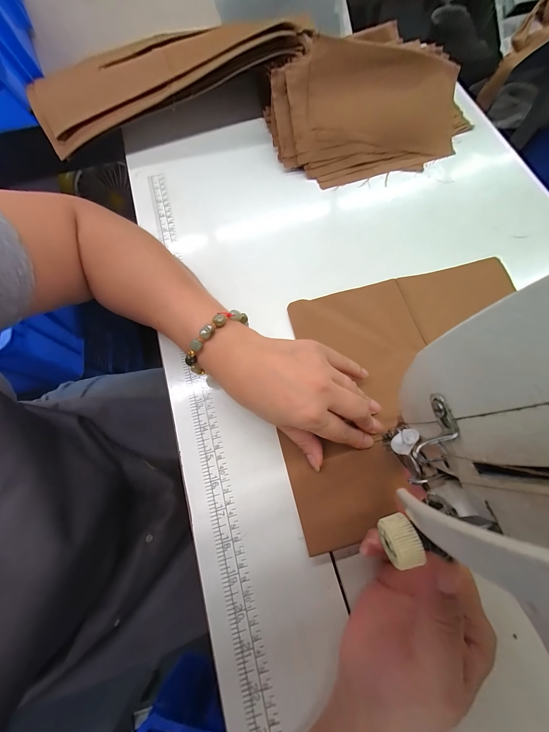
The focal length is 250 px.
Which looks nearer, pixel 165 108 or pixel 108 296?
pixel 108 296

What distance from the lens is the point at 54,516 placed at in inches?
7.92

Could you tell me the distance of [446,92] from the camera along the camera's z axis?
344mm

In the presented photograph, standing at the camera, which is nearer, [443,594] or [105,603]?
[443,594]

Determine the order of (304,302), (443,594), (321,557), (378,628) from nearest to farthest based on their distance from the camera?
1. (443,594)
2. (378,628)
3. (321,557)
4. (304,302)

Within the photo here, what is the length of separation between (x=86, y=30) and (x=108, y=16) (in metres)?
0.058

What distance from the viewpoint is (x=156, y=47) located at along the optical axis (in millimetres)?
338

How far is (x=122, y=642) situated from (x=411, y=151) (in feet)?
2.470

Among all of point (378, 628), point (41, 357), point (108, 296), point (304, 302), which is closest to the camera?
point (378, 628)

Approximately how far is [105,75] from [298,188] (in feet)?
0.952

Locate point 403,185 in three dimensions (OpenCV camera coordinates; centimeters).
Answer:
(18.0, -25.1, 35.3)

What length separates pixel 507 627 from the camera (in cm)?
20.4

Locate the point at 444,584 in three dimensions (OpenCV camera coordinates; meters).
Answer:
(0.088, 0.113, 0.131)

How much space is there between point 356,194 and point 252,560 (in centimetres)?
45.2

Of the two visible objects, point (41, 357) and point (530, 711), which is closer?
point (530, 711)

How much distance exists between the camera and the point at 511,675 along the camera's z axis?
19.4 cm

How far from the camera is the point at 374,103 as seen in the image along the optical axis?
0.330m

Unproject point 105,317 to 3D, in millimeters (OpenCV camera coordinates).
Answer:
(-531, -151, 797)

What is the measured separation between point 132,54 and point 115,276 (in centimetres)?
36.0

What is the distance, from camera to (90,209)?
244 mm

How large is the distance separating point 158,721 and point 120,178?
1.185 metres

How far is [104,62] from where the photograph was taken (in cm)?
34.0

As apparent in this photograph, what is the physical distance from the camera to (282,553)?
0.724ft
